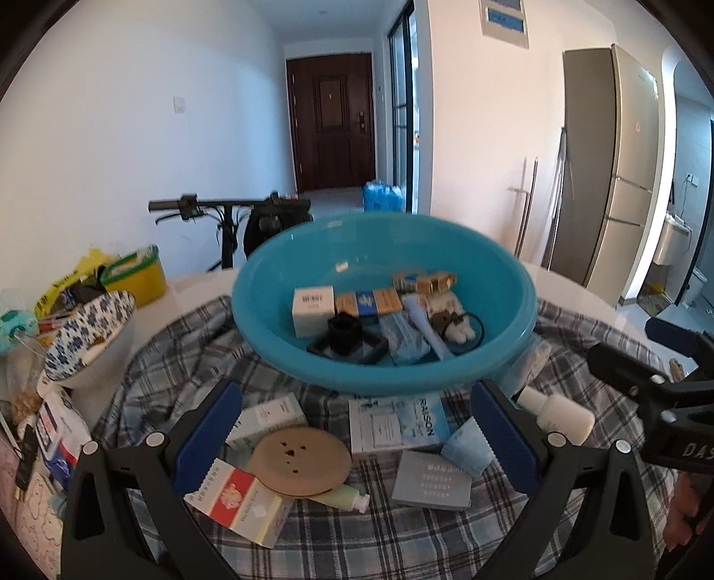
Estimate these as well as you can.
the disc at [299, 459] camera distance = 19.3 cm
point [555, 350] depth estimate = 30.0 cm
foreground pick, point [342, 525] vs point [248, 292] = point [342, 525]
